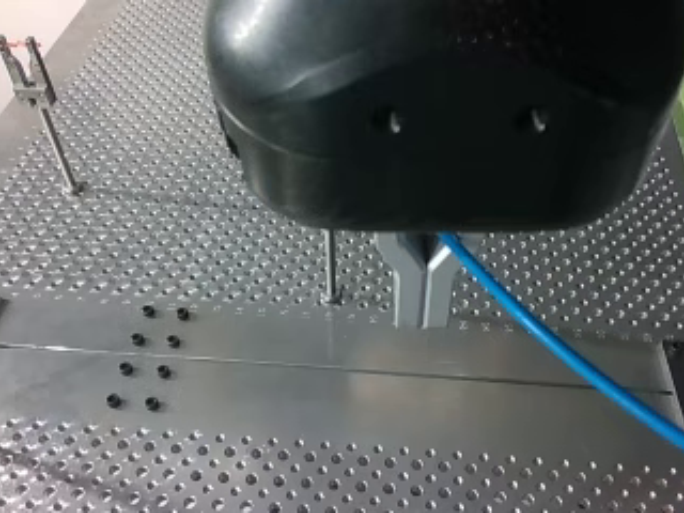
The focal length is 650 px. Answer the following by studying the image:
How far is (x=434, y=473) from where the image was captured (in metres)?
0.474

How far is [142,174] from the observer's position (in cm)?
71.3

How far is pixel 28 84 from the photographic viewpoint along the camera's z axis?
1.964 feet

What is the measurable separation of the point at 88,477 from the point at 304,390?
168 mm

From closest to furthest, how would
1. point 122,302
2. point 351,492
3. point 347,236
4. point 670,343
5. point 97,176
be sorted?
point 351,492 → point 670,343 → point 122,302 → point 347,236 → point 97,176

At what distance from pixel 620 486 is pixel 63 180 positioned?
0.605 m

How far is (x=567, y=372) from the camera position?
1.752 feet

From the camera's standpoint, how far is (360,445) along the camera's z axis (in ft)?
1.609

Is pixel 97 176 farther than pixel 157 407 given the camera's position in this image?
Yes

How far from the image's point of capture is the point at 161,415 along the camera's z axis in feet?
1.676

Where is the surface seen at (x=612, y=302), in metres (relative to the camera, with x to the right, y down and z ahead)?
(0.248, 0.042, 0.585)

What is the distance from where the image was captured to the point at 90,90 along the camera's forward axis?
0.820 metres

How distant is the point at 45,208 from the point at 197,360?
0.258 metres

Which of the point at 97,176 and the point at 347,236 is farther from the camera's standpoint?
the point at 97,176

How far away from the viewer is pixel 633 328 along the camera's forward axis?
0.565 m

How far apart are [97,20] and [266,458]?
72.3 cm

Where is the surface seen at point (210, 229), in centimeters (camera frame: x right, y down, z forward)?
(-13.1, -2.6, 65.4)

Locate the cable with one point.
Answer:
(573,370)
